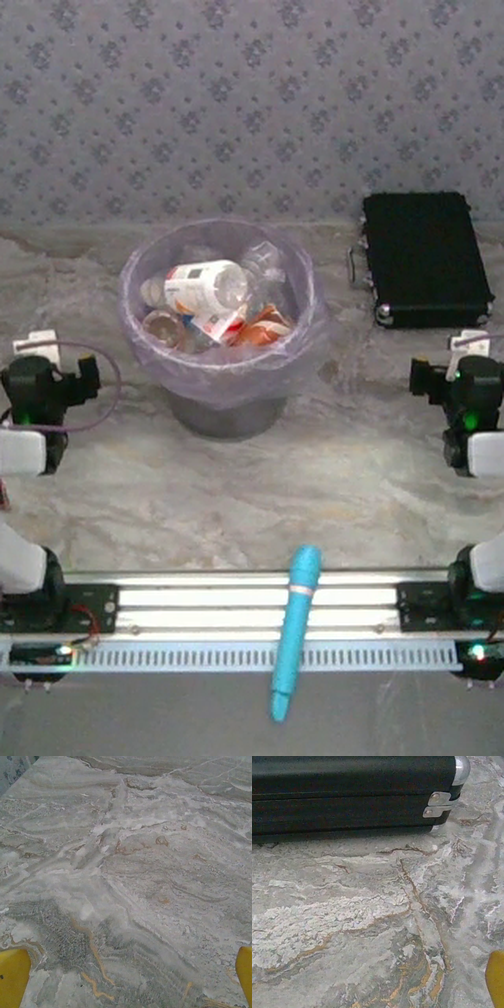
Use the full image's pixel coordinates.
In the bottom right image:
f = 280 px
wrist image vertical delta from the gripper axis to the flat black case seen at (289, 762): Up by 5.6 cm.
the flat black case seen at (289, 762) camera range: 15.5 cm.
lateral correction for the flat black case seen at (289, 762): Left.
